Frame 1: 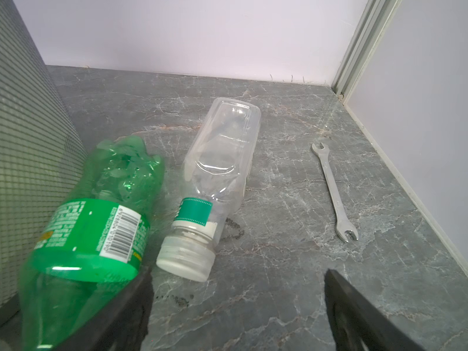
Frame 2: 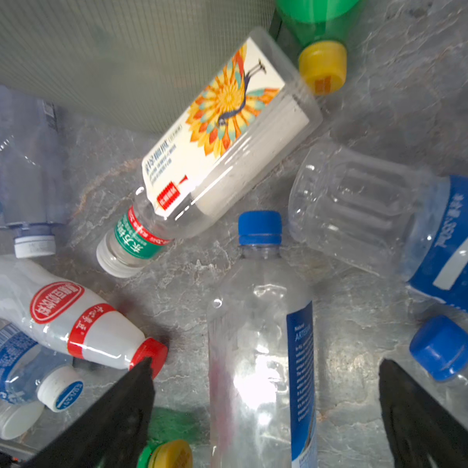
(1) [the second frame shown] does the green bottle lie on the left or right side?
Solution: right
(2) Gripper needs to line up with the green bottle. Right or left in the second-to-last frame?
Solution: left
